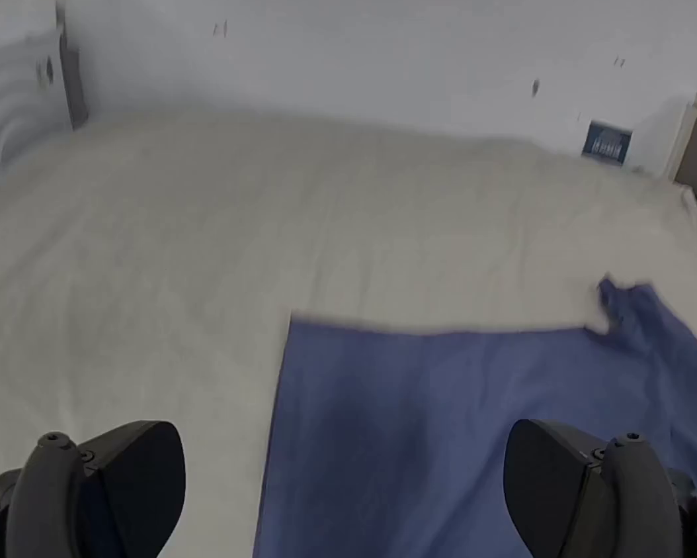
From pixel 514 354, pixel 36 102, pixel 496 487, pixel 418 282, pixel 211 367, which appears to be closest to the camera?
pixel 496 487

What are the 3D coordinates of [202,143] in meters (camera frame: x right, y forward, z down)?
(-0.354, 0.817, -0.321)

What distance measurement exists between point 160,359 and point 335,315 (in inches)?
8.05

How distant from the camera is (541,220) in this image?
0.643 meters

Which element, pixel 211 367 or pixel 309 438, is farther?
pixel 211 367

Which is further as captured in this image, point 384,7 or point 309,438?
point 384,7

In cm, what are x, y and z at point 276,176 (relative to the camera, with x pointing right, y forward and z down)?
(-13.9, 69.5, -19.7)

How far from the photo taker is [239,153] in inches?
30.77

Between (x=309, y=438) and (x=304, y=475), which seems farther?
(x=309, y=438)

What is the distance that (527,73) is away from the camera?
36.31 inches

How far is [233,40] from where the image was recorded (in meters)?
0.958

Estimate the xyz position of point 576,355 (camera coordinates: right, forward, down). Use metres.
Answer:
(0.278, 0.400, 0.097)

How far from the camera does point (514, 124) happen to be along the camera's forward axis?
1.030 m

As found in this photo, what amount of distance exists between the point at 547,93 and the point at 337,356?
1.056m

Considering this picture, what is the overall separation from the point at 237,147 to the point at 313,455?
0.707 metres

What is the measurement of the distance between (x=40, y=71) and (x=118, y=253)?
96.3 centimetres

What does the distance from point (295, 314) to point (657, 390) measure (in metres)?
0.466

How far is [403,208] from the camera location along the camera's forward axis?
2.073 ft

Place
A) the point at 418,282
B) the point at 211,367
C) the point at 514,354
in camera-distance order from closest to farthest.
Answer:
1. the point at 211,367
2. the point at 514,354
3. the point at 418,282

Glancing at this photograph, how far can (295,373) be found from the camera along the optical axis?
1.219 ft

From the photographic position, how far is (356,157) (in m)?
0.795

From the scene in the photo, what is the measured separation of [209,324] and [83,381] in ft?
0.528

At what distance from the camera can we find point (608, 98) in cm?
91.7
